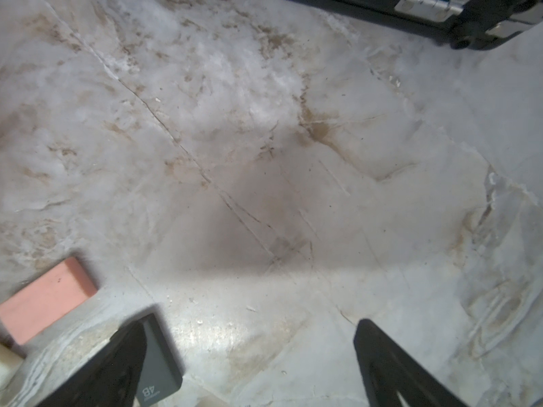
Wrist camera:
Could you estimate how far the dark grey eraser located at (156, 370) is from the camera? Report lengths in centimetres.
Approximately 13 centimetres.
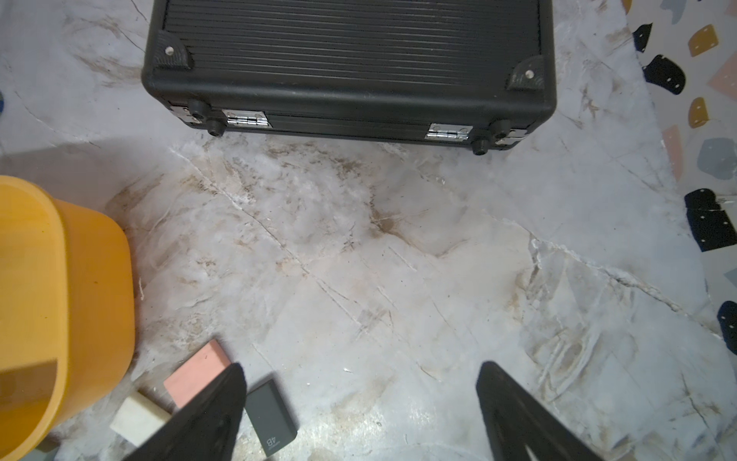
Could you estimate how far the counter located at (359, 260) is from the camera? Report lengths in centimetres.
Approximately 23 centimetres.
